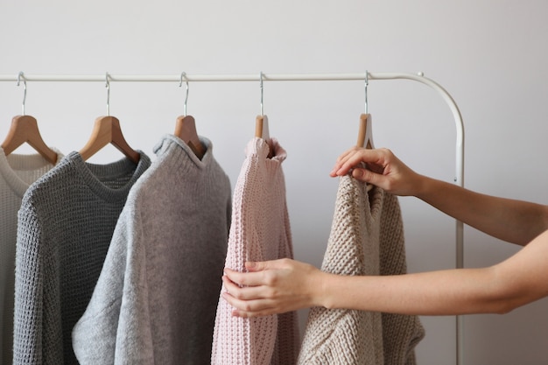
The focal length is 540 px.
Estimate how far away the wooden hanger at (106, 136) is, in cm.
104.6
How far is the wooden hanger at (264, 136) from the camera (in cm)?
104.8
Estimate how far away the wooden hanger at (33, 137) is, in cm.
109.8
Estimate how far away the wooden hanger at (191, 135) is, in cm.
106.7
